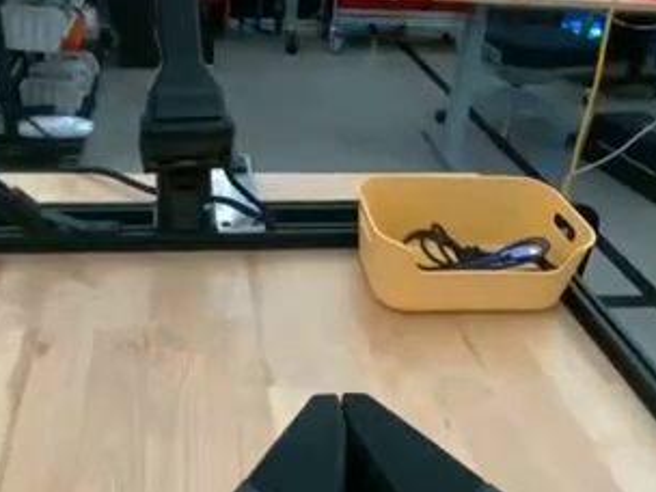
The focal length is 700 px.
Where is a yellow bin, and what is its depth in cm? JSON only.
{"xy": [493, 210], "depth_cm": 70.3}
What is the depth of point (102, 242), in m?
0.689
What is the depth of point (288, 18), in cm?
424.5
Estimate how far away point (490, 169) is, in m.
2.928
